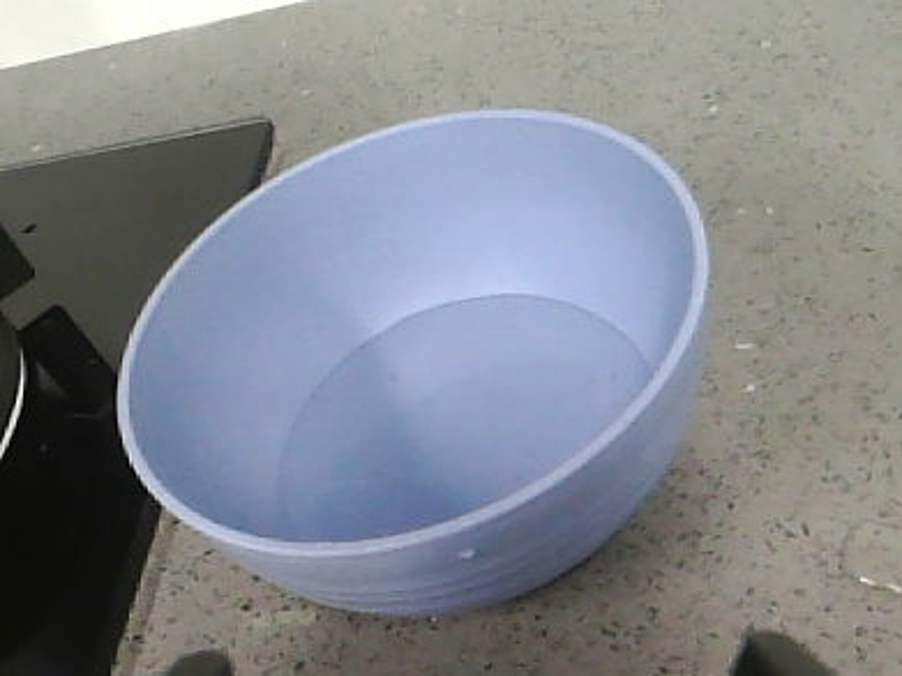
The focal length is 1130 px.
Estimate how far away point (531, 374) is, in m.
0.331
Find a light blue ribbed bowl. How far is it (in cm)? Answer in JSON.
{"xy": [411, 377], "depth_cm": 34.3}
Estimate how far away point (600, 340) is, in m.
0.329
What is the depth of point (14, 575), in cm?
34.9
